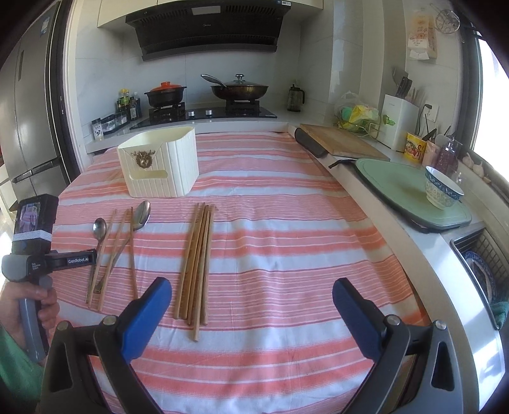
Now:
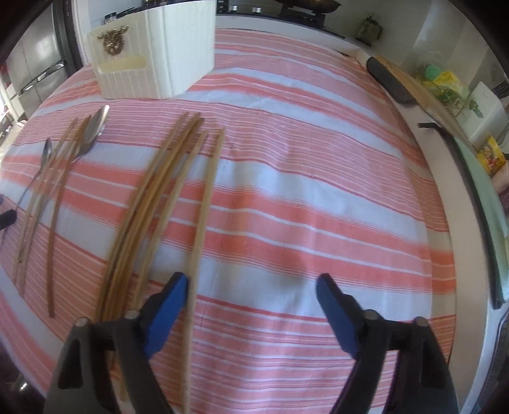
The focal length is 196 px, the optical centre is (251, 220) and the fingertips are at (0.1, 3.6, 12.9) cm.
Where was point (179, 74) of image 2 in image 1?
[186, 181]
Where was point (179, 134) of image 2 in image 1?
[198, 214]
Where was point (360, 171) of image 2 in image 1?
[294, 209]
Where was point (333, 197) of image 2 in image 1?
[280, 224]
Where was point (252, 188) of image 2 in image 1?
[242, 229]
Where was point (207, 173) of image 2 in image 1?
[220, 228]
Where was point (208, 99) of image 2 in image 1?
[206, 194]
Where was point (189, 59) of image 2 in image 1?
[189, 170]
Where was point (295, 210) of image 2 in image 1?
[264, 233]
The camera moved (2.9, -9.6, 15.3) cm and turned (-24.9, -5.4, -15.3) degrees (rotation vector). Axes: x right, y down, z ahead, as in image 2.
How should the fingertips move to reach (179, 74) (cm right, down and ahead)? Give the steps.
Same point in image 1: (186, 181)
Lens distortion: too large to triangulate
Estimated depth ≈ 17.1 cm
Right of the camera ≈ -8.4 cm
Down from the camera ≈ -17.0 cm
From the fingertips = (right, down, depth) − fingertips = (-8.4, -17.0, 17.1) − (0.1, 3.6, 12.9) = (-8.5, -20.6, 4.2) cm
Between the fingers? no
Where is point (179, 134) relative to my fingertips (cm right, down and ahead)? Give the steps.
Same point in image 1: (198, 214)
Lens distortion: too large to triangulate
Estimated depth ≈ 16.5 cm
Right of the camera ≈ -6.9 cm
Down from the camera ≈ -8.2 cm
From the fingertips = (right, down, depth) − fingertips = (-6.9, -8.2, 16.5) − (0.1, 3.6, 12.9) = (-7.0, -11.8, 3.6) cm
Between the fingers? no
